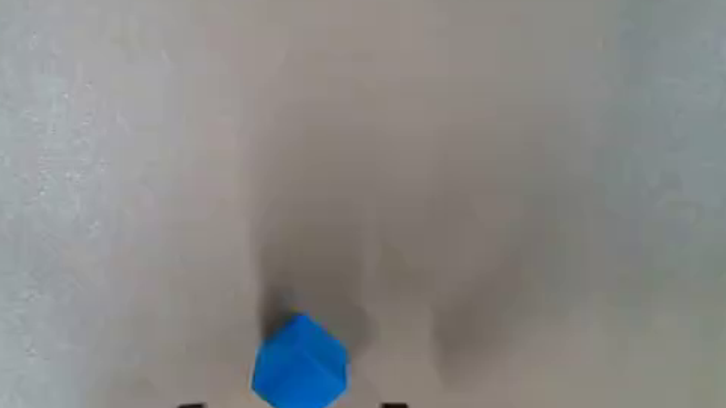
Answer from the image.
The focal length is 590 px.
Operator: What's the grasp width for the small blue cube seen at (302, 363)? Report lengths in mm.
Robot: 27 millimeters.
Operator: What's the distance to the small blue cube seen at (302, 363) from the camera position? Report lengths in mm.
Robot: 157 millimeters.
